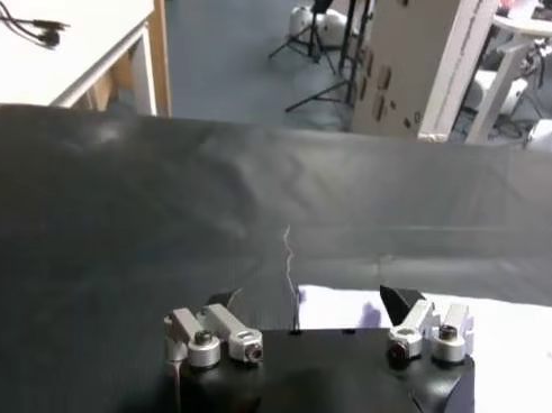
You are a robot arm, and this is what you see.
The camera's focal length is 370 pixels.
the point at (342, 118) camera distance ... 2.303 m.
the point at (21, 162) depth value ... 0.318 m.
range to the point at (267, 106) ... 2.357 m.
